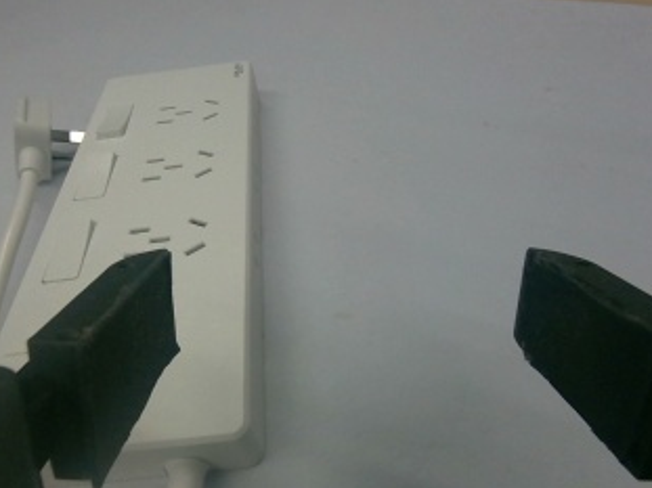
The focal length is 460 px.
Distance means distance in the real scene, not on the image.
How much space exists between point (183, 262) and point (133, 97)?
0.129 m

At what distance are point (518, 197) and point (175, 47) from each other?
0.894 feet

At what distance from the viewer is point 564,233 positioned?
198mm

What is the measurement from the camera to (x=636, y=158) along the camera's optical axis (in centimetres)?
22.6

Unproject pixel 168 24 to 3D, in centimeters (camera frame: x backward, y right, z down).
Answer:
(-37.4, -13.2, -18.4)

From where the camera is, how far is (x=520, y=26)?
0.323m

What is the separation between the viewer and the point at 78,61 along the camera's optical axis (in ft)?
1.104

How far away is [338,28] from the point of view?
0.341 meters

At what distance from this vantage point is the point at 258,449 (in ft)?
0.454

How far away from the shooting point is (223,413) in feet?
0.425

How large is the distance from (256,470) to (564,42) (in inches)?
12.34

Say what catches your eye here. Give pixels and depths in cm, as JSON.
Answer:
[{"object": "plug", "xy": [38, 137], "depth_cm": 22.1}, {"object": "power strip", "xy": [177, 235], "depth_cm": 17.5}]

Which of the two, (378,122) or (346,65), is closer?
(378,122)

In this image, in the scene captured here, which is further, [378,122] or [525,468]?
[378,122]

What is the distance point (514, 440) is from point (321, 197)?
0.423 feet

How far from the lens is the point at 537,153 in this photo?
0.233m

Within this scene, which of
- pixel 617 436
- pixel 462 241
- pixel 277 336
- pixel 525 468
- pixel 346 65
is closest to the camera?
pixel 617 436

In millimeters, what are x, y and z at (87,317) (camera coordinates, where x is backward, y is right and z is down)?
(-68, -37, 11)
